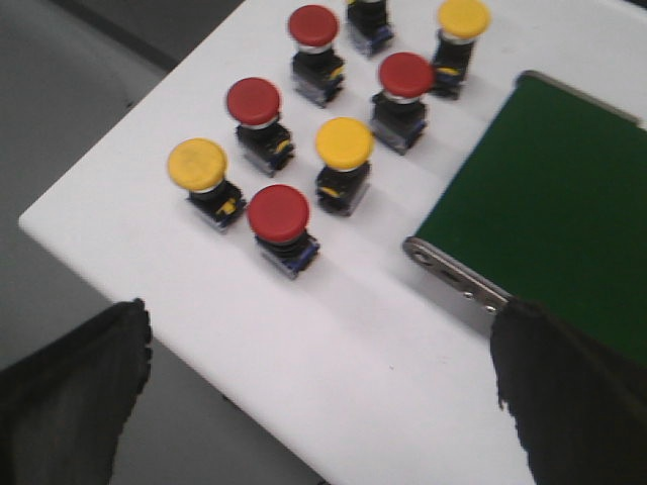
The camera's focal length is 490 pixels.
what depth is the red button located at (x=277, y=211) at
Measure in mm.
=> 299 mm
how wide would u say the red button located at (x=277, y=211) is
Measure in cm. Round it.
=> 4 cm
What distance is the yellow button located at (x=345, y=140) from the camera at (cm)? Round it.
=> 32 cm
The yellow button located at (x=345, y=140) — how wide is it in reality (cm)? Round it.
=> 4 cm
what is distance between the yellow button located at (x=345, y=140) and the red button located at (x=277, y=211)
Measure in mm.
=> 65 mm
